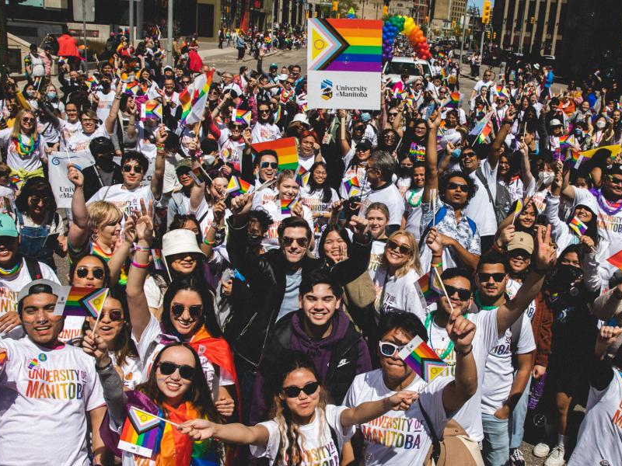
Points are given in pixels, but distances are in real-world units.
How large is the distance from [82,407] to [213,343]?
0.82m

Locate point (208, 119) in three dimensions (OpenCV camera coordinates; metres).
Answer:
(-1.63, -1.81, 9.79)

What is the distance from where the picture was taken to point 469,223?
538cm

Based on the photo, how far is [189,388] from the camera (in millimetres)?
3143

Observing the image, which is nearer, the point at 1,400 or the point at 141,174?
the point at 1,400

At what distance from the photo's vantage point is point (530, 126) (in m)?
12.3

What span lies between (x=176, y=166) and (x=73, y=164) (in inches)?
49.1

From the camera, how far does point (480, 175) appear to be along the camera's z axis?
736cm

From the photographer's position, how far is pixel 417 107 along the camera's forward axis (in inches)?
601

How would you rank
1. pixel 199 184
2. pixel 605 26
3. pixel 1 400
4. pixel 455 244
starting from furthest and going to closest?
pixel 605 26 > pixel 199 184 > pixel 455 244 > pixel 1 400

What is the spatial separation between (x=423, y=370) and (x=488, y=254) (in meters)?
1.48

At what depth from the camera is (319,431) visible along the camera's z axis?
313 centimetres

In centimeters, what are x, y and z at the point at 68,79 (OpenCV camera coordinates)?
(-593, -376, 1497)

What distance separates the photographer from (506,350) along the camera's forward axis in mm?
4083

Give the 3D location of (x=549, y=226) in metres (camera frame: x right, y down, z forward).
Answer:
(1.39, -0.04, 3.60)

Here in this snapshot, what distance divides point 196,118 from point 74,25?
101 ft

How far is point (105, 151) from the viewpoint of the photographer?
6.72 metres

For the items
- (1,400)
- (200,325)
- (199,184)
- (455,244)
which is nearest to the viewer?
(1,400)

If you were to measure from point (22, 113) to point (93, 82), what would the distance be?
6.74 m

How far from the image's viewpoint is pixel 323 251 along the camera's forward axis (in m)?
4.88

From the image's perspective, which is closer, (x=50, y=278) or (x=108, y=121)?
(x=50, y=278)

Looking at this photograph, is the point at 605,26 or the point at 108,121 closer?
the point at 108,121

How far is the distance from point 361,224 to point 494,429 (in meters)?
1.64
